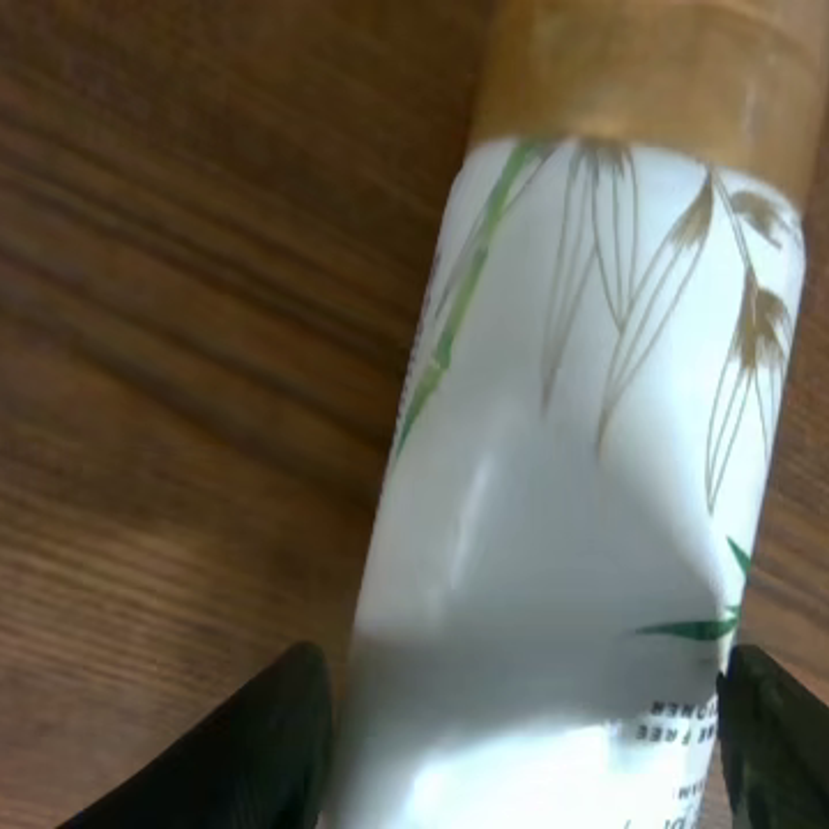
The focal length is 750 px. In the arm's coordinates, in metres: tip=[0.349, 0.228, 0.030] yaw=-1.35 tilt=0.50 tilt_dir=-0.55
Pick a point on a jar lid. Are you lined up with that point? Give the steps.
Jar lid: pixel (691, 77)
Where the gripper would land: (516, 686)
Gap right in the image ~ 0.018 m
Gap up in the image ~ 0.074 m
Image right, in the arm's axes = (cos(yaw), sin(yaw)) = (cos(-1.35), sin(-1.35)) = (0.219, -0.976)
Image up, in the arm's axes = (-sin(yaw), cos(yaw)) = (0.976, 0.219)
Move = gap right * image right + gap up * image up = 0.018 * (0.219, -0.976) + 0.074 * (0.976, 0.219) = (0.076, -0.001) m
New position = tip + move = (0.349, 0.228) + (0.076, -0.001) = (0.425, 0.227) m
Distance to move = sqrt(0.076**2 + (-0.001)**2) = 0.076 m
Lined up (within 0.02 m)? 0.076 >= 0.02, so no
